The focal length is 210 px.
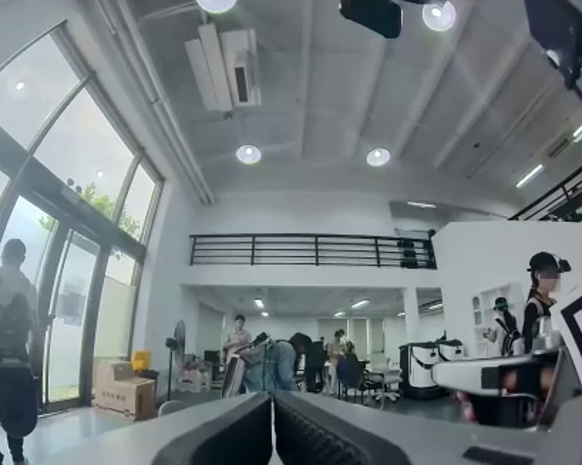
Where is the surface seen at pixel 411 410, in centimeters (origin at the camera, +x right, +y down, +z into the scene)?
(186.4, 243.5, 225.2)

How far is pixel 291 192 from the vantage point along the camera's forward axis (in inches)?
207.23

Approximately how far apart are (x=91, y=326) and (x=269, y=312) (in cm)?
489.5

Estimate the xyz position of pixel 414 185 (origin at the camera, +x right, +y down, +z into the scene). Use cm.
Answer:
(331.3, -135.1, 557.5)

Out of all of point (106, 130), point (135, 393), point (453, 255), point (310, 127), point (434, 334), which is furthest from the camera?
point (434, 334)

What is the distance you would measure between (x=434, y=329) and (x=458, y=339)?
9.820 ft

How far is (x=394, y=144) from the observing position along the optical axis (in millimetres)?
5144

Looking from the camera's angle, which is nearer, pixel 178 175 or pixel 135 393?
pixel 135 393

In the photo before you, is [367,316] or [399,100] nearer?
[399,100]

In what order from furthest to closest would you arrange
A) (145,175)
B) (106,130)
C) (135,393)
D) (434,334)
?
(434,334) → (145,175) → (106,130) → (135,393)

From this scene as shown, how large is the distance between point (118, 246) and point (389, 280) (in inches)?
195.92

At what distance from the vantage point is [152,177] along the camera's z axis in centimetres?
378.9

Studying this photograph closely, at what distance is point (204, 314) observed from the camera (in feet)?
16.38

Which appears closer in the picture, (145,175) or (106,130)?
(106,130)

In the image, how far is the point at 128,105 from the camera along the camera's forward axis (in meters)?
2.60

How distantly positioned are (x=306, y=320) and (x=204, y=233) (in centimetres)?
400.5

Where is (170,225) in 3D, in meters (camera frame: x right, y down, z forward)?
(-2.310, -0.211, 3.793)

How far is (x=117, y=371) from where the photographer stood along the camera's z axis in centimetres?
174.7

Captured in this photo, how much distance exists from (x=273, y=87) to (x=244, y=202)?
2.54 meters

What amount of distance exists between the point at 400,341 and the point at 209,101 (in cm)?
814.4

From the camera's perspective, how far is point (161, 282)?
3303 mm

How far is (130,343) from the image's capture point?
2.52m

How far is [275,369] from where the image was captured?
1599 millimetres
